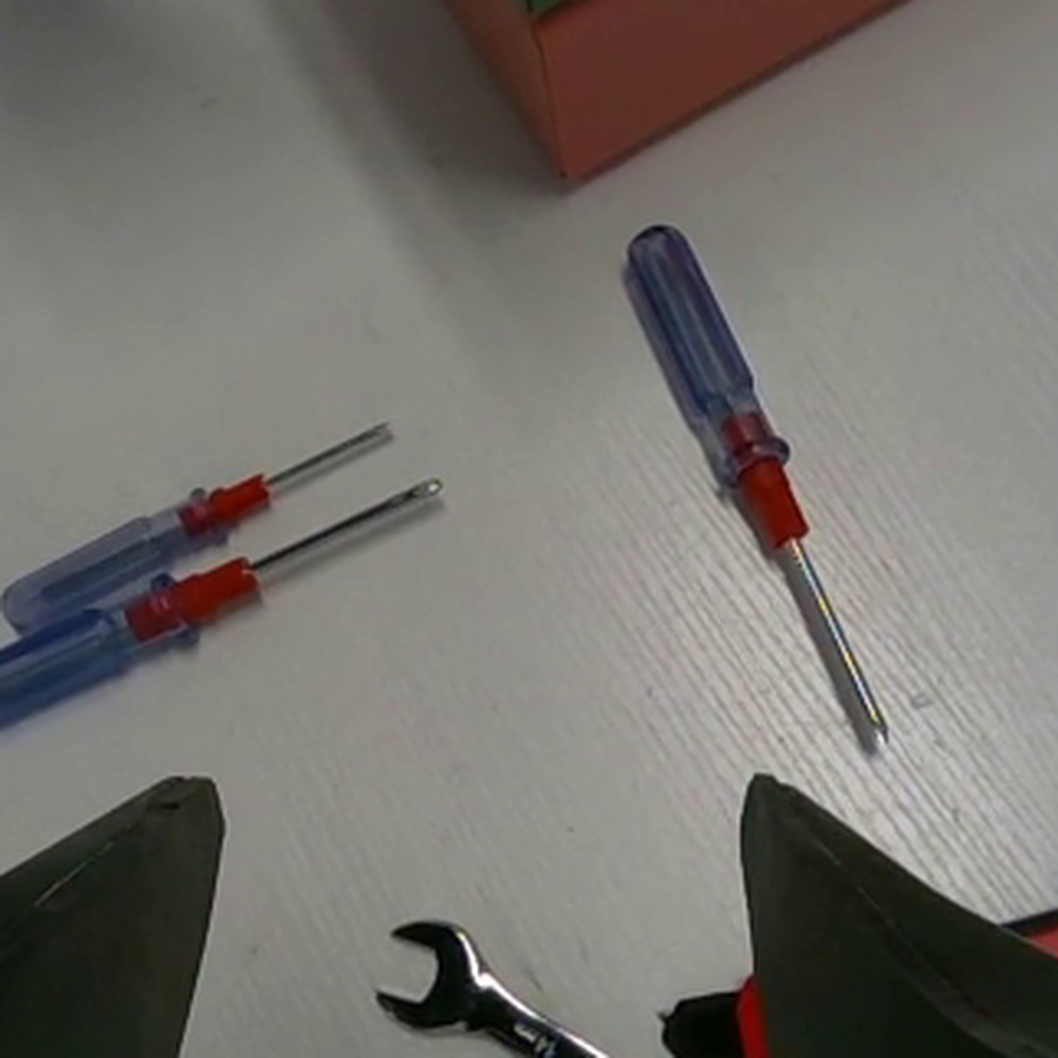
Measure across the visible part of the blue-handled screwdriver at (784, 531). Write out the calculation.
Actual size ≈ 16.2 cm
Opposite edges: (641, 233), (884, 738)
Size in pixels = sqrt((884 - 641)^2 + (738 - 233)^2) = 560 px
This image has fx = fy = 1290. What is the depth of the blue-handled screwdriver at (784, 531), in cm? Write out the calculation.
Depth = focal length * actual size / size in pixels = 1290 * 16.2 / 560 = 37.3 cm
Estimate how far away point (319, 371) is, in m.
0.396
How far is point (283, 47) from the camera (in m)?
0.426
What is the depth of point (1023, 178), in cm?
38.0
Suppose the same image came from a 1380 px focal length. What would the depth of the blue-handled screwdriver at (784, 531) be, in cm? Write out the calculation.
Depth = focal length * actual size / size in pixels = 1380 * 16.2 / 560 = 39.9 cm
